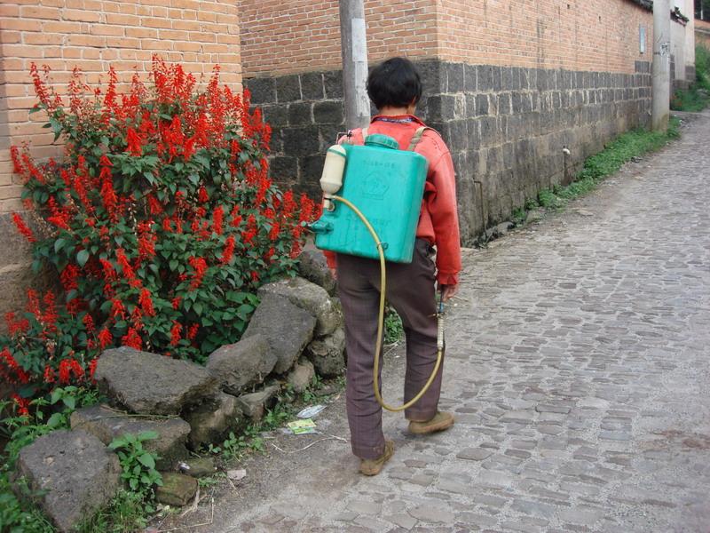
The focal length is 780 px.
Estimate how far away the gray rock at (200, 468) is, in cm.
397.9
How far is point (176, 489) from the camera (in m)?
3.74
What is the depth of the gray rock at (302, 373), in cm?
504.3
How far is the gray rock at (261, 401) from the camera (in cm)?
455.5
